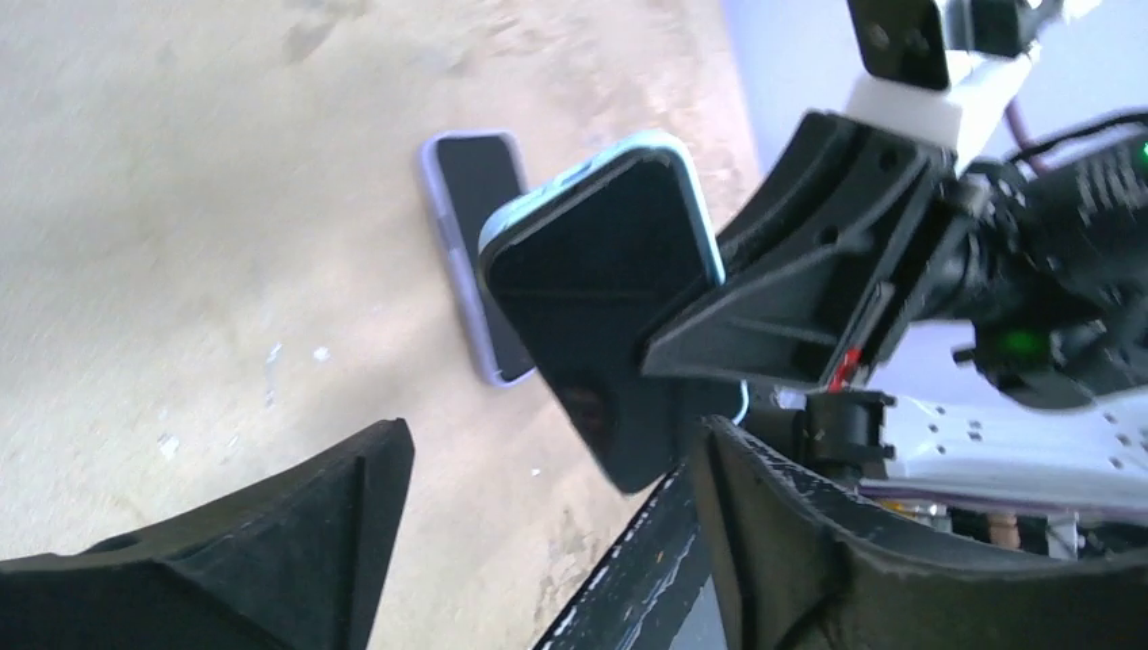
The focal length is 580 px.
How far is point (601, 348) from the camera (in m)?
0.210
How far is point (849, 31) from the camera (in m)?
0.656
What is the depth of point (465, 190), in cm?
33.6
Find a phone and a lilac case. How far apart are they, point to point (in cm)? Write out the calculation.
Phone: pixel (600, 260), depth ≈ 19.1 cm
Lilac case: pixel (460, 270), depth ≈ 33.3 cm
Gap in the image plane ≈ 7.6 cm
Depth gap = 33.3 − 19.1 = 14.2 cm
Straight-line distance = √(gap in the image plane² + depth gap²) = √(7.6² + 14.2²) = 16.1 cm
